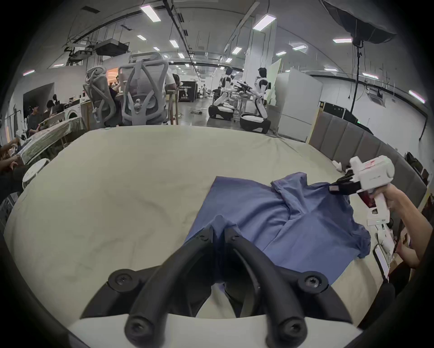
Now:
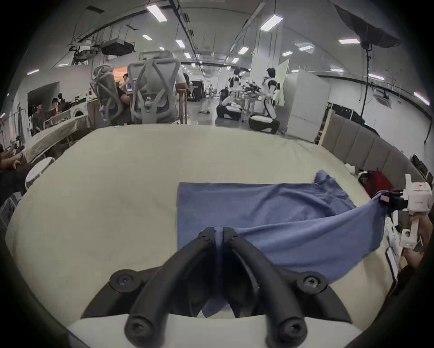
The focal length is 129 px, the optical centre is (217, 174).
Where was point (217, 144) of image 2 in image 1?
[198, 142]
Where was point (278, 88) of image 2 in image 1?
[269, 88]
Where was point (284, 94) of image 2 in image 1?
[275, 93]
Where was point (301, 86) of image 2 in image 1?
[292, 85]
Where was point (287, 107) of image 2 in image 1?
[278, 107]
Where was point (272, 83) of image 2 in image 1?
[263, 83]
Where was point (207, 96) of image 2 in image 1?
[201, 96]
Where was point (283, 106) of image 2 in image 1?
[274, 106]
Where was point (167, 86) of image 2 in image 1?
[156, 88]
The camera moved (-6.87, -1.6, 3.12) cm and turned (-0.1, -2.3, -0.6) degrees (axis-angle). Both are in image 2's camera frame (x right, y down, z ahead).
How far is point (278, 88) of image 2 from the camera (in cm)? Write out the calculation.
In image 1: (269, 88)
Lens distortion: too large to triangulate
Depth: about 223.8 cm
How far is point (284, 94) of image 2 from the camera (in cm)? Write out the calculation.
In image 1: (275, 93)
Lens distortion: too large to triangulate
Depth: about 274.0 cm
